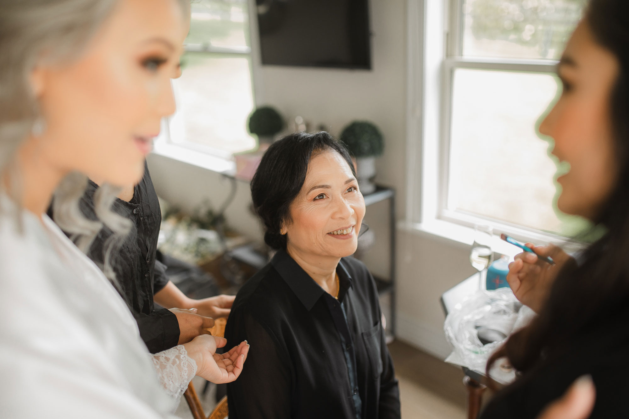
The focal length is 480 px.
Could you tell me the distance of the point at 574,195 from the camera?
67cm

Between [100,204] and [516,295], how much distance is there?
0.91 metres

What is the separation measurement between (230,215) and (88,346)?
3.33 meters

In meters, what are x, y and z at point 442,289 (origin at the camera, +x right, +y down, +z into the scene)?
(0.68, 0.42, 2.54)

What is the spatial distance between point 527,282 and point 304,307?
0.54 metres

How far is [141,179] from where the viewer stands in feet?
3.85

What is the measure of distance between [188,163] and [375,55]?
209 cm

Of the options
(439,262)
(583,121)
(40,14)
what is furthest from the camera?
(439,262)

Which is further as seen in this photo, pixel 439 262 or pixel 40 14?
pixel 439 262

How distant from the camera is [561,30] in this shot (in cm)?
195

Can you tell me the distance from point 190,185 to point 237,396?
3.18 metres

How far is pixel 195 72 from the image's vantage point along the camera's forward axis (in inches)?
154

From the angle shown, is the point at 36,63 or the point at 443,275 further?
the point at 443,275

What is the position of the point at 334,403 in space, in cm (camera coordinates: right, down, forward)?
(5, 49, 120)

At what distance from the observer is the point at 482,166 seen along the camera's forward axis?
238cm

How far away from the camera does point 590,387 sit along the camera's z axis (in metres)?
0.61

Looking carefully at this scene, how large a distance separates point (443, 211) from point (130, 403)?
220 centimetres

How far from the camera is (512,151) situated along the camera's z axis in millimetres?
2252

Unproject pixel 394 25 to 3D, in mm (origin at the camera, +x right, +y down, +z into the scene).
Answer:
(379, -874, 2277)

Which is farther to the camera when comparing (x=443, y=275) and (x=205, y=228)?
(x=205, y=228)

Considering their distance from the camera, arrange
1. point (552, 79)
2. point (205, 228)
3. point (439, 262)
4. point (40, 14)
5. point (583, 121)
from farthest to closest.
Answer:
point (205, 228) > point (439, 262) > point (552, 79) > point (583, 121) > point (40, 14)

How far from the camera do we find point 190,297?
2.70 meters

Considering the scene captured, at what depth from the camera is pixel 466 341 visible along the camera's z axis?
1499mm
